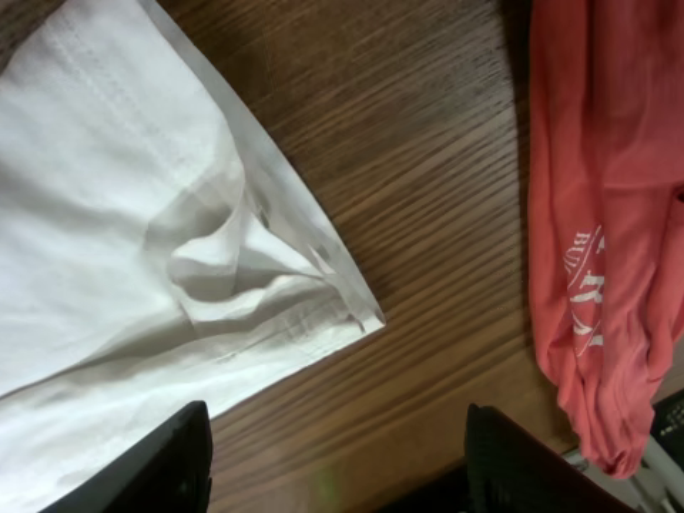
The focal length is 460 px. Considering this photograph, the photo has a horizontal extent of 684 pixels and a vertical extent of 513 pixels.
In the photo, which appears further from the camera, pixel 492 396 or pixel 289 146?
pixel 492 396

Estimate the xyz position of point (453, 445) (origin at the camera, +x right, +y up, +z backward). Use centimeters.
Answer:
(7.5, -12.5, -30.5)

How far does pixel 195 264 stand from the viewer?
0.579ft

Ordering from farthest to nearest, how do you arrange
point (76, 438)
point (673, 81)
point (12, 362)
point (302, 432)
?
1. point (302, 432)
2. point (76, 438)
3. point (12, 362)
4. point (673, 81)

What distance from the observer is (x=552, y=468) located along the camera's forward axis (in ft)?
0.214

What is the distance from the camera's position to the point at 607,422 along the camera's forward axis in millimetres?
293

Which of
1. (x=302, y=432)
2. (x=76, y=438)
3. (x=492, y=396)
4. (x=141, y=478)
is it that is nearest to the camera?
(x=141, y=478)

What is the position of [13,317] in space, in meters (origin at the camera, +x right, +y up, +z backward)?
(-0.127, -0.023, -0.180)

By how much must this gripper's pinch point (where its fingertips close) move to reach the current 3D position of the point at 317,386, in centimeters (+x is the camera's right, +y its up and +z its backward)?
(-1.4, -3.3, -14.6)

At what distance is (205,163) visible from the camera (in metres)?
0.159

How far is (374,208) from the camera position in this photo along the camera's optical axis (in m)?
0.187

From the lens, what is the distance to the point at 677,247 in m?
0.195

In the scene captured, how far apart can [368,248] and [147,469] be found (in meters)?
0.142

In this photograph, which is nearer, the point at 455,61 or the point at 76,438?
the point at 455,61

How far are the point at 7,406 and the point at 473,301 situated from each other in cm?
21.9

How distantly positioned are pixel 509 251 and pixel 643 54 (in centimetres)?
9.6

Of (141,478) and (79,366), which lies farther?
(79,366)

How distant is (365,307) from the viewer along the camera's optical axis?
0.203 m

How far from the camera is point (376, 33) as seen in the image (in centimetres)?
14.9

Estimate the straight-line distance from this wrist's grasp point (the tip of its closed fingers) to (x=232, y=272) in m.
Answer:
0.102

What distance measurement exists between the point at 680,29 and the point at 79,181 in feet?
0.673

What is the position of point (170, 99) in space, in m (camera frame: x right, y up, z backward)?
(-0.053, 0.049, -0.143)

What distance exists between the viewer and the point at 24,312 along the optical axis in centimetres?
18.0

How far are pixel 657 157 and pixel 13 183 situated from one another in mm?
227

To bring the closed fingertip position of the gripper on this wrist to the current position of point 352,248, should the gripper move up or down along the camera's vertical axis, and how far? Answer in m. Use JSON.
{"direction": "up", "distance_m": 0.038}

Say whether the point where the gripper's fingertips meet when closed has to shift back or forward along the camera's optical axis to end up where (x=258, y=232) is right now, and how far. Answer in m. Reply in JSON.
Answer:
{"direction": "forward", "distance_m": 0.081}

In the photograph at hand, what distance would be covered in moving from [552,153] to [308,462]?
21.8cm
